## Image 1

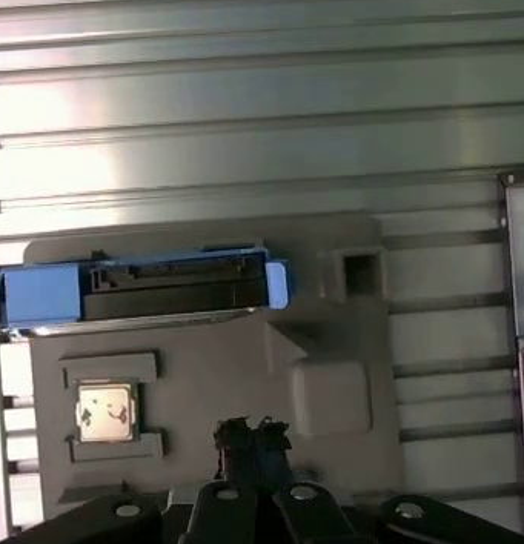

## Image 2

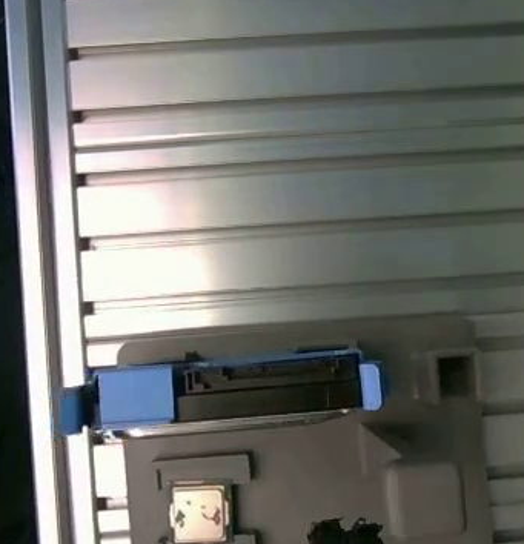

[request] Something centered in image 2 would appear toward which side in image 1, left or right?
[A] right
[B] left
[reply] B
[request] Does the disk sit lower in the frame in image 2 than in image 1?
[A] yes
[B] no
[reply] A
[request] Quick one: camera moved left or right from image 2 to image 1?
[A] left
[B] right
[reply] B
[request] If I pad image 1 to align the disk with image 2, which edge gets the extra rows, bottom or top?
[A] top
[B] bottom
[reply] A
